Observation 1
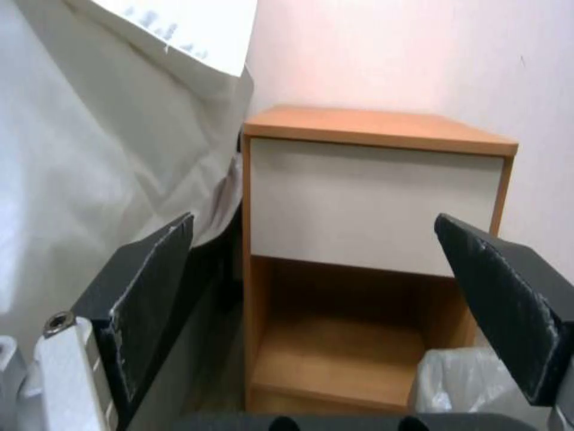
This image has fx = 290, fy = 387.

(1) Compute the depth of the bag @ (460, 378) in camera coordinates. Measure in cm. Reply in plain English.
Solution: Approximately 30.5 cm.
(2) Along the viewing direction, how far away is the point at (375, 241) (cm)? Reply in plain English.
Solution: The point at (375, 241) sits about 44.5 cm away.
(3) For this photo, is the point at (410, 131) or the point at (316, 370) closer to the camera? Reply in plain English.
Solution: It's the point at (410, 131).
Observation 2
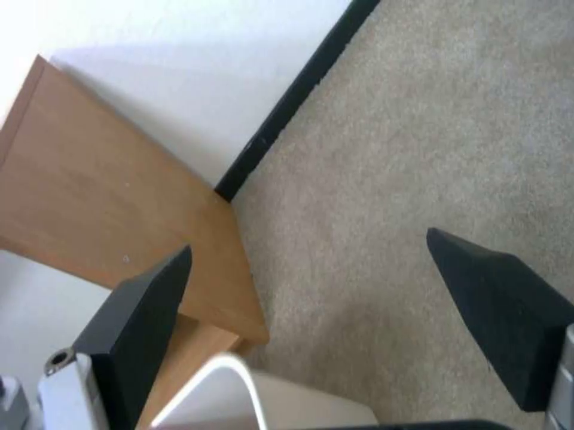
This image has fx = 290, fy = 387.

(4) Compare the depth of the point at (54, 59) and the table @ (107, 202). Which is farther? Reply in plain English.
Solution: The point at (54, 59) is further.
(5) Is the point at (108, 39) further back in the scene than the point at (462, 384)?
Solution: yep
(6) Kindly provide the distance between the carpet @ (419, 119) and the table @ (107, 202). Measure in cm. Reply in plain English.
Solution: 51.1 cm
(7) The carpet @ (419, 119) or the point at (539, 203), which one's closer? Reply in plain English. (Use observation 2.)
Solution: The point at (539, 203) is closer.
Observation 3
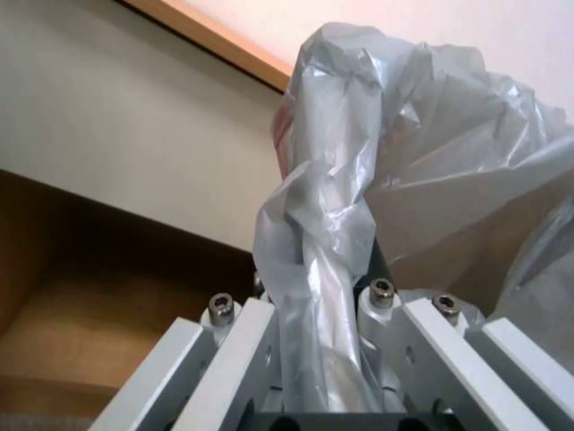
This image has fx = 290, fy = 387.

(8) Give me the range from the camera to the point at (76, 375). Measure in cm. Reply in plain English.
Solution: Estimated at 38.0 cm.
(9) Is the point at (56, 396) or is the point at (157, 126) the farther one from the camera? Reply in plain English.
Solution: That's the point at (56, 396).
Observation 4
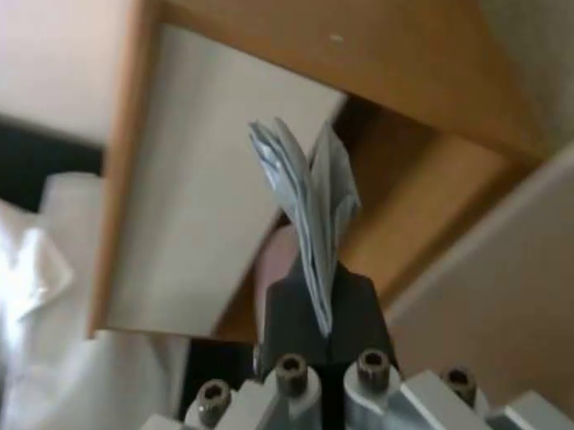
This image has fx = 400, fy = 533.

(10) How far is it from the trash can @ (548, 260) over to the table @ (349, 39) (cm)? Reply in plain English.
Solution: About 19.6 cm apart.
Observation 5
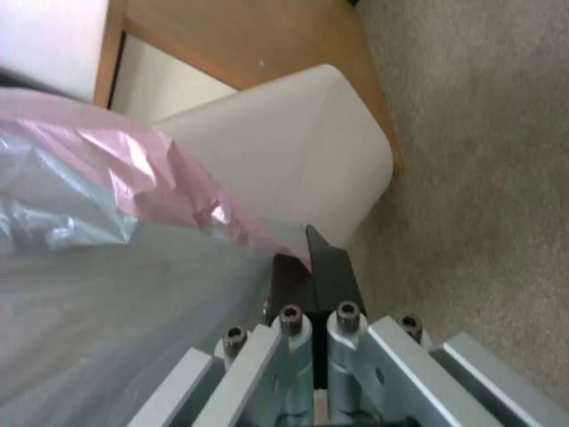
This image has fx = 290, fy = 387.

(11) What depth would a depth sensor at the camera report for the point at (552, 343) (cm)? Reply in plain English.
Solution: Its depth is about 31.8 cm.
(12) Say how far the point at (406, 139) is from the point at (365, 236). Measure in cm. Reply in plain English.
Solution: About 14.5 cm, straight-line.
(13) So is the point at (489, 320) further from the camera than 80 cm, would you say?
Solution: nope
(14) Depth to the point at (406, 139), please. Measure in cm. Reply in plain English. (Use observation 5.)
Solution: The depth is 48.4 cm.
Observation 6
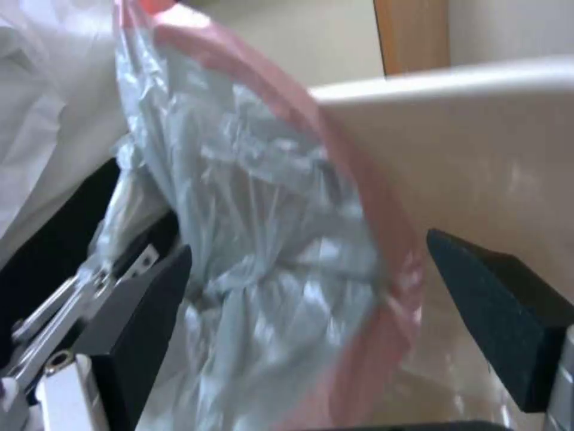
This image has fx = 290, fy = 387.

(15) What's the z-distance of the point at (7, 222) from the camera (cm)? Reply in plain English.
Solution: It's about 34.3 cm away.
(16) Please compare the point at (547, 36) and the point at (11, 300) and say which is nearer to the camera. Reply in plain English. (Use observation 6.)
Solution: The point at (11, 300) is nearer the lens.
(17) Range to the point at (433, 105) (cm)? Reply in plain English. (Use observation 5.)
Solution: 45.4 cm.
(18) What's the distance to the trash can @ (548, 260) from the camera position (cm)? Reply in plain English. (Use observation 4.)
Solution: Close to 23.5 cm.
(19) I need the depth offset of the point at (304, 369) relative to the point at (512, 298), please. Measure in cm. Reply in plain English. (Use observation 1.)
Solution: I'd say 49.8 cm.
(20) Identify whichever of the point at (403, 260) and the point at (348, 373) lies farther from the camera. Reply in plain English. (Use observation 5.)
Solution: I'd go with the point at (403, 260).
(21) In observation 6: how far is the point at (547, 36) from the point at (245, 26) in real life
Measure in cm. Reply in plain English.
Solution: Looks like 51.8 cm.
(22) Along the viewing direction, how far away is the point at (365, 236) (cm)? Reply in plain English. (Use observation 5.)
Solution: The camera is 52.9 cm from the point at (365, 236).
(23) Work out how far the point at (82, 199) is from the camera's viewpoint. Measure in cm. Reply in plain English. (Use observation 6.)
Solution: It's roughly 43.3 cm from the lens.
